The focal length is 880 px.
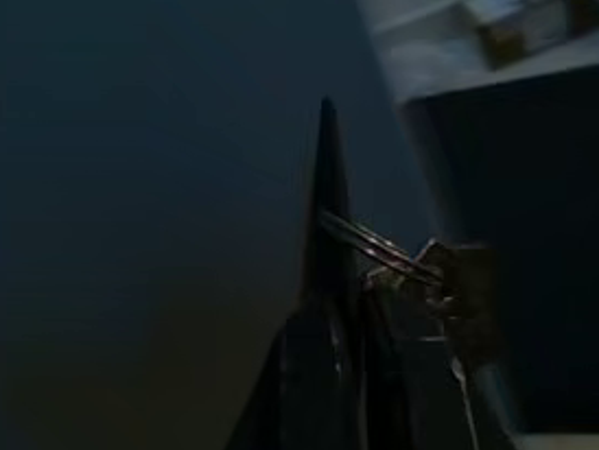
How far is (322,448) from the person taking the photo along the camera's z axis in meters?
0.075

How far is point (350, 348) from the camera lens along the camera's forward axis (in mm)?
91

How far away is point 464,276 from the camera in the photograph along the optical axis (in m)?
0.118

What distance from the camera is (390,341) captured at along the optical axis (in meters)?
0.088

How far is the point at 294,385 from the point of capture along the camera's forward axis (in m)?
0.082

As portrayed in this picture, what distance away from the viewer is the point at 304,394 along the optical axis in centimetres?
8.1
